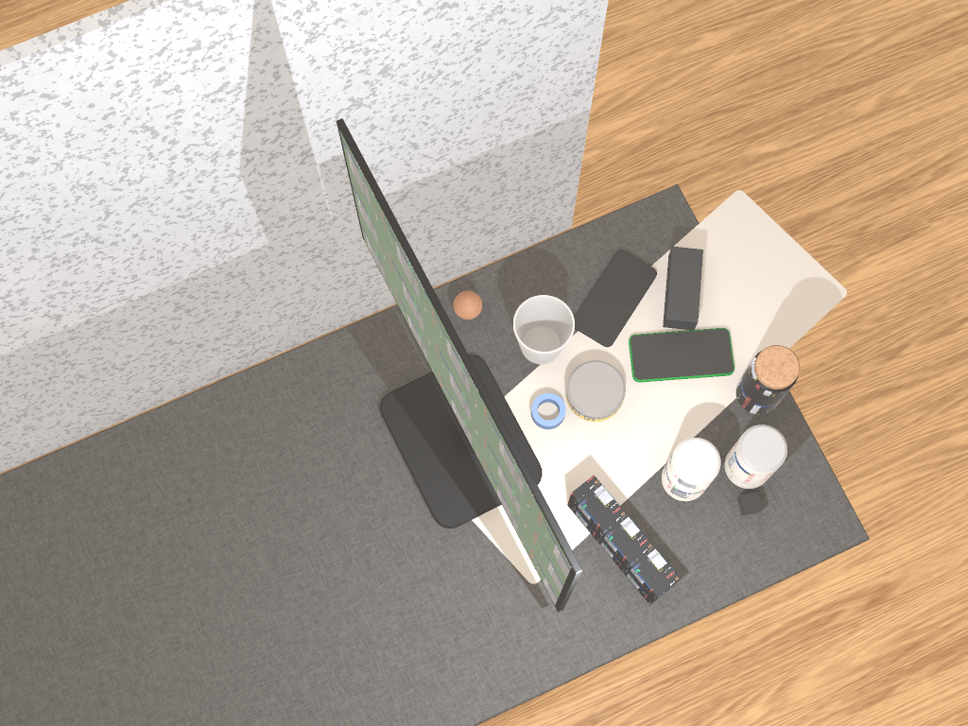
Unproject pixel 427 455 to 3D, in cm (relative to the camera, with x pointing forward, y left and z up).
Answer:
(196.1, 8.0, -13.2)

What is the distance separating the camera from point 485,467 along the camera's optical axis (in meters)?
1.778

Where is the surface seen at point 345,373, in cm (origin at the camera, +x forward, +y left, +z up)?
(200.7, 20.3, -1.6)

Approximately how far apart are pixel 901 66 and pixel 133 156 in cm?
187.4

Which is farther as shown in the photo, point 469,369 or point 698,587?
point 698,587

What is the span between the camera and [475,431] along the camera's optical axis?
169.7 cm

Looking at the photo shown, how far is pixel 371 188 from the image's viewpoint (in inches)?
61.17

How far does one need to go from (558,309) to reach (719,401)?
0.899 feet

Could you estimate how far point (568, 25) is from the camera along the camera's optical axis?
2.097 metres

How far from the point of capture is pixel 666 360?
2.003 metres

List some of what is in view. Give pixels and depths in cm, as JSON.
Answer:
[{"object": "box", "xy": [622, 540], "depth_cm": 184.6}, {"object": "cube", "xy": [750, 503], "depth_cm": 192.5}]

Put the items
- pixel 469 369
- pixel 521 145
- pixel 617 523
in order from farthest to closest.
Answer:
pixel 521 145, pixel 617 523, pixel 469 369

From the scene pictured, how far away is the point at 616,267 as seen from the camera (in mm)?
2045

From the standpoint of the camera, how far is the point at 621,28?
308.6cm

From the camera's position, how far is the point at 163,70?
1.730 metres

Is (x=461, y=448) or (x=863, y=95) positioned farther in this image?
(x=863, y=95)

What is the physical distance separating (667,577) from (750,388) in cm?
29.0

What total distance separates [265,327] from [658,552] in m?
1.130
